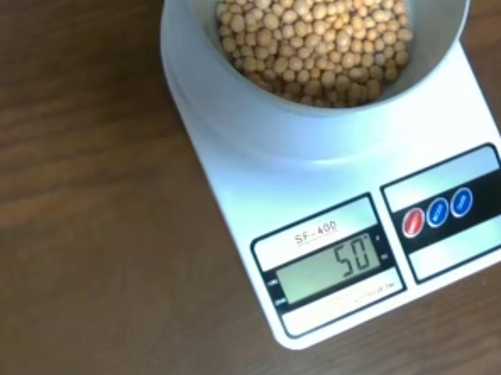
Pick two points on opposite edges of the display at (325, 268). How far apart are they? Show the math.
Actual span ≈ 5.0 cm
Opposite edges: (283, 287), (372, 249)
Span in pixels = √((372 − 283)² + (287 − 249)²) = 97 px
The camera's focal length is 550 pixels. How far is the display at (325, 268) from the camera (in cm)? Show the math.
Distance = focal length × actual span / span in pixels = 550 × 5.0 / 97 = 28.4 cm
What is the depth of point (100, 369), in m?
0.286
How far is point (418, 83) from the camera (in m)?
0.223
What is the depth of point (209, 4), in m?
0.246
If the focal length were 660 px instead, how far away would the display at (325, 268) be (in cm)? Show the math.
Distance = focal length × actual span / span in pixels = 660 × 5.0 / 97 = 34.0 cm
